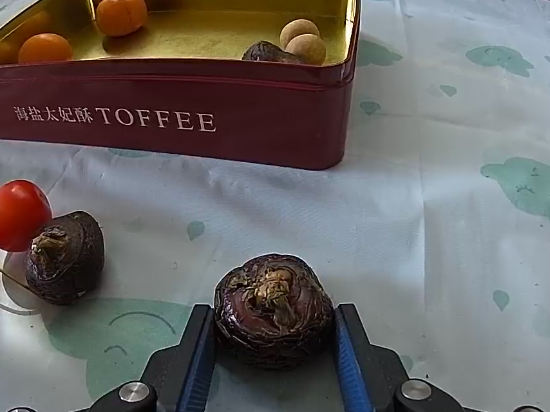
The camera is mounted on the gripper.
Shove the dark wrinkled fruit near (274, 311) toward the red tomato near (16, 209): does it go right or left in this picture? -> left
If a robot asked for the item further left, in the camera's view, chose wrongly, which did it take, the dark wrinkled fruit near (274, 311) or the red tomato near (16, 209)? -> the dark wrinkled fruit
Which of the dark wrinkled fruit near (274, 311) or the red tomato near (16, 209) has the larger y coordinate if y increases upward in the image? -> the red tomato
